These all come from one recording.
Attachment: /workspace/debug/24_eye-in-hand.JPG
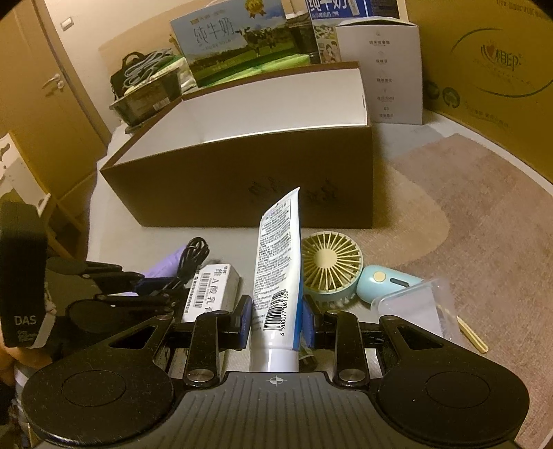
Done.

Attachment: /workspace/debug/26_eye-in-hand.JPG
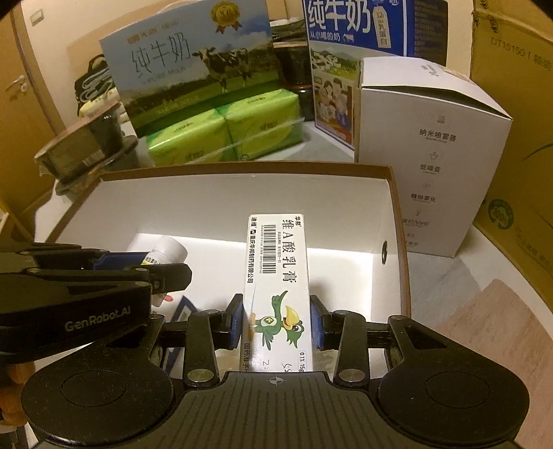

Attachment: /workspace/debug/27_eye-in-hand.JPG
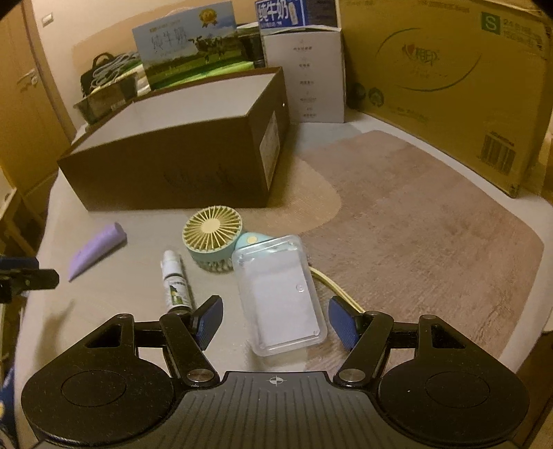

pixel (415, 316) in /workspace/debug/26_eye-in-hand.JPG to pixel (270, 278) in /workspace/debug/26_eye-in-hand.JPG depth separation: 8.5 centimetres
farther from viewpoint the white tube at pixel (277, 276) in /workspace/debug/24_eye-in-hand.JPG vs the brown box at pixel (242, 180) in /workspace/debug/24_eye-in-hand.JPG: the brown box
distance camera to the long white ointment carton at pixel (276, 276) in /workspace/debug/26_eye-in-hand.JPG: 13.8 centimetres
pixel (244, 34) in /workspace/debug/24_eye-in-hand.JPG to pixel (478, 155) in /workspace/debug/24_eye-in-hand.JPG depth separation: 19.3 centimetres
